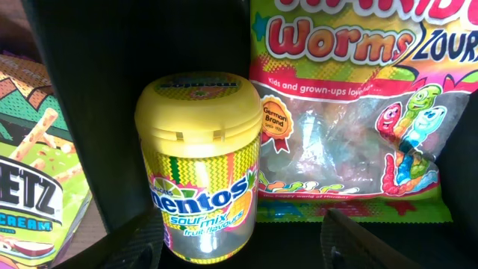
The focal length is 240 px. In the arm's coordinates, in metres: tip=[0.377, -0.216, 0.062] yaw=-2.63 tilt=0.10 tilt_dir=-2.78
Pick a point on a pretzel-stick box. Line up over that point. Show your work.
Pretzel-stick box: at (45, 196)
Where the gripper would land: (235, 198)
Error right in the picture ≈ -0.103 m
Error up in the picture ≈ -0.020 m
Picture right, in the arm's axes = (cos(yaw), sin(yaw)) = (cos(-2.63), sin(-2.63)) = (-0.872, -0.490)
Picture up, in the arm's axes = (-sin(yaw), cos(yaw)) = (0.490, -0.872)
Move = error right · picture right + error up · picture up = -0.103 · (-0.872, -0.490) + (-0.020) · (0.490, -0.872) = (0.080, 0.068) m
Goal = tip + move = (0.377, -0.216) + (0.080, 0.068) = (0.457, -0.148) m
Length of the move = √(0.080² + 0.068²) = 0.105 m
Lined up already (within 0.02 m)? 0.105 ≥ 0.02, so no
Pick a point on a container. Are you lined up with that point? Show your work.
Container: at (198, 116)
Where the gripper would land: (235, 198)
Error right in the picture ≈ -0.014 m
Error up in the picture ≈ 0.039 m
Picture right, in the arm's axes = (cos(yaw), sin(yaw)) = (cos(-2.63), sin(-2.63)) = (-0.872, -0.490)
Picture up, in the arm's axes = (-sin(yaw), cos(yaw)) = (0.490, -0.872)
Move = error right · picture right + error up · picture up = -0.014 · (-0.872, -0.490) + 0.039 · (0.490, -0.872) = (0.031, -0.027) m
Goal = tip + move = (0.377, -0.216) + (0.031, -0.027) = (0.408, -0.243) m
Length of the move = √(0.031² + (-0.027)²) = 0.041 m
Lined up (within 0.02 m)? 0.041 ≥ 0.02, so no
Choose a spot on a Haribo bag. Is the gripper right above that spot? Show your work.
Haribo bag: at (364, 78)
Where the gripper would land: (235, 198)
Error right in the picture ≈ 0.060 m
Error up in the picture ≈ 0.046 m
Picture right, in the arm's axes = (cos(yaw), sin(yaw)) = (cos(-2.63), sin(-2.63)) = (-0.872, -0.490)
Picture up, in the arm's axes = (-sin(yaw), cos(yaw)) = (0.490, -0.872)
Move = error right · picture right + error up · picture up = 0.060 · (-0.872, -0.490) + 0.046 · (0.490, -0.872) = (-0.030, -0.070) m
Goal = tip + move = (0.377, -0.216) + (-0.030, -0.070) = (0.347, -0.286) m
Length of the move = √((-0.030)² + (-0.070)²) = 0.076 m
Lined up (within 0.02 m)? 0.076 ≥ 0.02, so no
